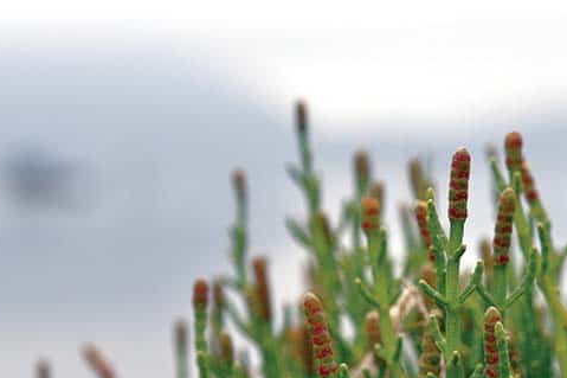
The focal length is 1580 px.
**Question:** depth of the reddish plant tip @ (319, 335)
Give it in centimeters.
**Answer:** 41.0 centimeters

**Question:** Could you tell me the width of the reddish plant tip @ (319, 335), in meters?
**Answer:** 0.005 meters

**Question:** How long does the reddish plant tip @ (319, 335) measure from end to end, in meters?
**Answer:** 0.022 meters

